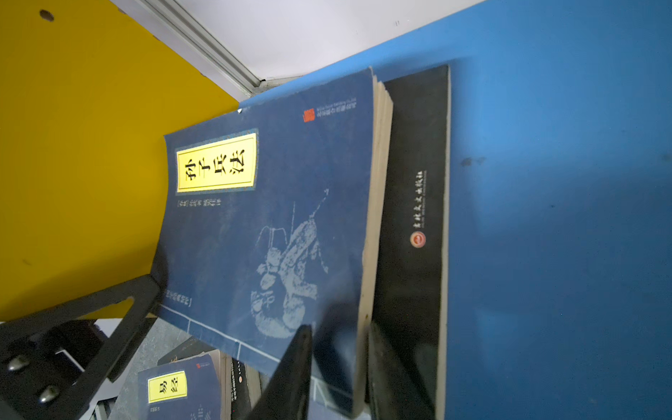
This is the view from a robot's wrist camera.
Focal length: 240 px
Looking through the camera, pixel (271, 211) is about 12.9 centimeters away.
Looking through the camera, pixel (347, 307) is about 9.6 centimeters away.
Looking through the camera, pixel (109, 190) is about 17.1 centimeters away.
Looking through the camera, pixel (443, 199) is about 9.9 centimeters away.
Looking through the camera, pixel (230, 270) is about 14.1 centimeters away.
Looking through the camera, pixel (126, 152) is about 17.8 centimeters away.
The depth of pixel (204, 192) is 17.1 centimeters.
